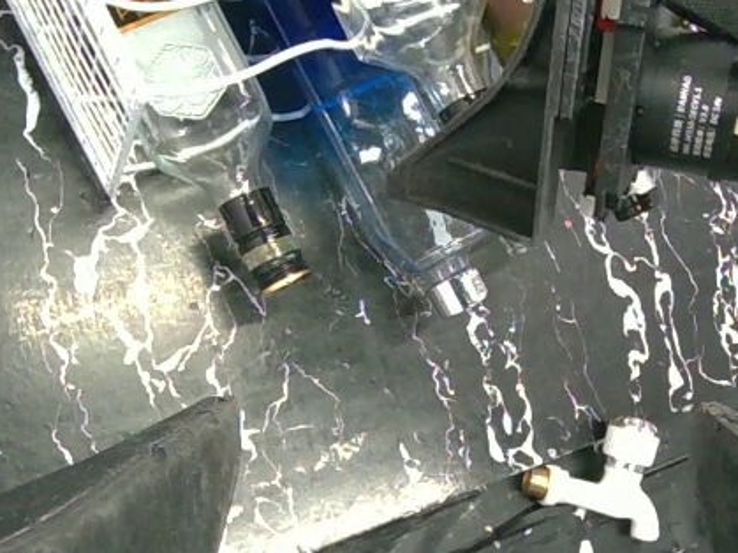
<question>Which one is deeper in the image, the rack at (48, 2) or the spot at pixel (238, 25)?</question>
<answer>The spot at pixel (238, 25).</answer>
